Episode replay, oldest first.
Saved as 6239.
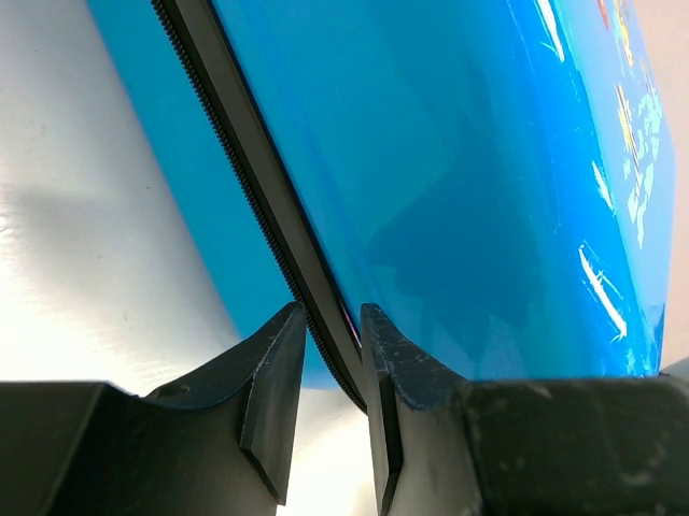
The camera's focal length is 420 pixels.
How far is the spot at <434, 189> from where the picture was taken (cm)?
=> 13.0
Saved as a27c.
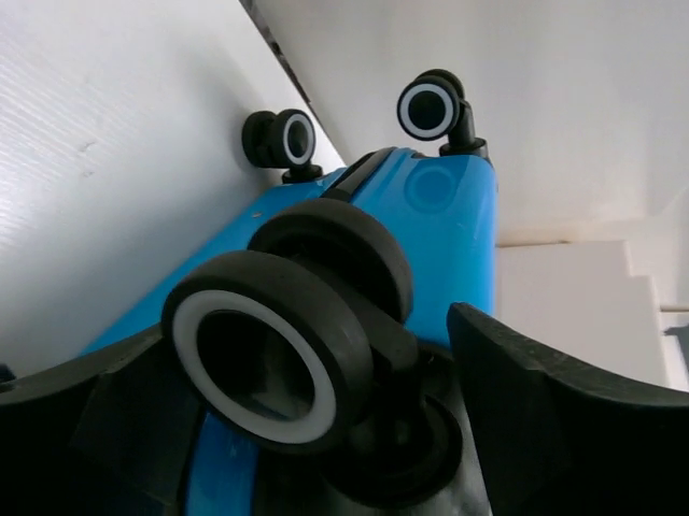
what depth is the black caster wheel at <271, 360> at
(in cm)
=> 9.7
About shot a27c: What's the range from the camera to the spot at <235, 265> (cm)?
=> 8.8
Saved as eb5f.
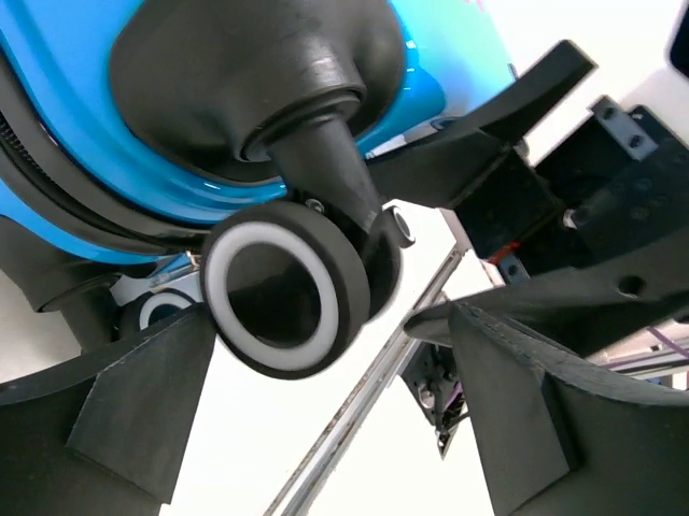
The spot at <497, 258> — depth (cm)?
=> 21.6
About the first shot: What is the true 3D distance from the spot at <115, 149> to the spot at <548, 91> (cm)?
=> 21.6
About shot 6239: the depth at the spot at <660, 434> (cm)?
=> 3.1
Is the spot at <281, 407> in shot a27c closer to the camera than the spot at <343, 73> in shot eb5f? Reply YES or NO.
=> YES
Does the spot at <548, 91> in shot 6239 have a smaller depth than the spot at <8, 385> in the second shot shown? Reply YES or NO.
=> NO
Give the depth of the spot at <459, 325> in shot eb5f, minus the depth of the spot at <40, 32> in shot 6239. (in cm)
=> -7.2
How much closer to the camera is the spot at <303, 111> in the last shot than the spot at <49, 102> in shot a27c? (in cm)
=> 10.8
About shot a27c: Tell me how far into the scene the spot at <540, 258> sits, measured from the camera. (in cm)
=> 89.2
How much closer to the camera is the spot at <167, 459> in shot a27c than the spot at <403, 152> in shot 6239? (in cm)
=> 2.3
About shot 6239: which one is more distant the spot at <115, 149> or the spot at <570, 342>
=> spot at <115, 149>
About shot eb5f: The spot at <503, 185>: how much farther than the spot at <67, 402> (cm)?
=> 14.4
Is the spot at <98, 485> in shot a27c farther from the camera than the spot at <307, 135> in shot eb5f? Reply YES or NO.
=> NO
